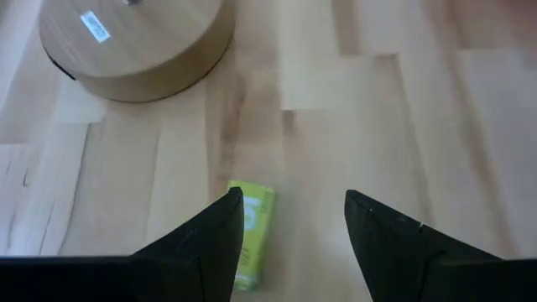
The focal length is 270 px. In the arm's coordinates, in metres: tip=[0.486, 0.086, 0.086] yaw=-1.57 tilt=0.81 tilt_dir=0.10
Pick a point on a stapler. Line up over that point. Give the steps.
Stapler: at (252, 236)
Where the gripper would land: (298, 235)
Gap right in the picture: about -0.028 m
Gap up in the picture: about -0.004 m
Picture right, in the arm's axes = (cos(yaw), sin(yaw)) = (cos(-1.57), sin(-1.57)) = (0.001, -1.000)
Picture up, in the arm's axes = (-sin(yaw), cos(yaw)) = (1.000, 0.001)
Move = gap right * picture right + gap up * picture up = -0.028 * (0.001, -1.000) + (-0.004) * (1.000, 0.001) = (-0.004, 0.028) m
Target = tip + move = (0.486, 0.086) + (-0.004, 0.028) = (0.482, 0.114) m
Length of the move = sqrt((-0.004)^2 + 0.028^2) = 0.028 m
Already lined up (within 0.02 m)? 0.028 >= 0.02, so no
